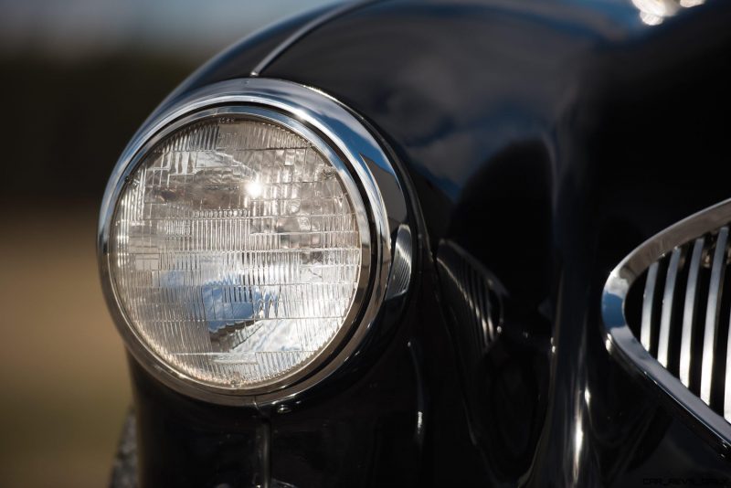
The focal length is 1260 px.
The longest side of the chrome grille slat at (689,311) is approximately 0.09 metres.
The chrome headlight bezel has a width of 0.21 metres.
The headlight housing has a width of 0.21 metres.
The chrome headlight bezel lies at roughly 0.79 metres from the camera.
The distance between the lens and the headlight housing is 0.80 metres.
